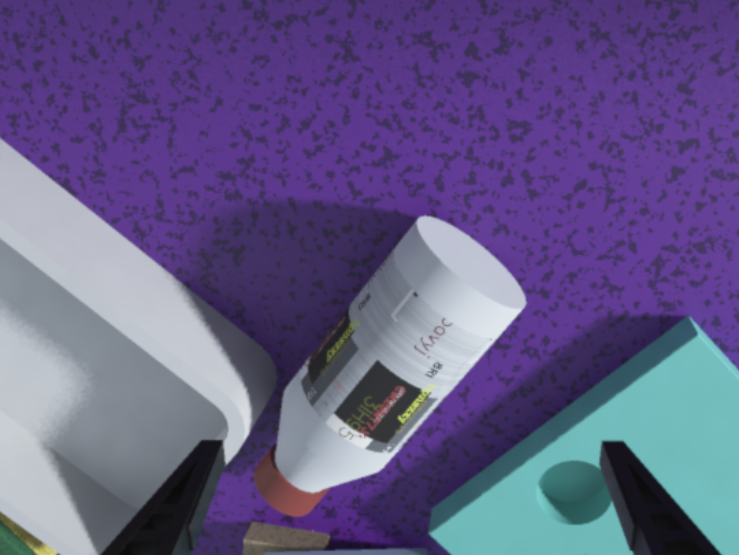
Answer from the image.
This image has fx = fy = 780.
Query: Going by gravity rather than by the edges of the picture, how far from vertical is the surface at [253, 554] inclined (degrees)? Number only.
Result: 90
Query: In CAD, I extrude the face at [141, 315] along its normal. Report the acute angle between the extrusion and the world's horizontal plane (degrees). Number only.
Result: 0
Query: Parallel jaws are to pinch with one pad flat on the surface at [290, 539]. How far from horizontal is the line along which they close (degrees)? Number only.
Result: 1
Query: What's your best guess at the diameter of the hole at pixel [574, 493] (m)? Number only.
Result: 0.032
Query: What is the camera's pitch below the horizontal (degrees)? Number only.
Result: 68
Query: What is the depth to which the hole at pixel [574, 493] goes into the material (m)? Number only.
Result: 0.016
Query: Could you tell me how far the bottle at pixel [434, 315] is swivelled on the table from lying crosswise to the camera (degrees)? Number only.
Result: 55
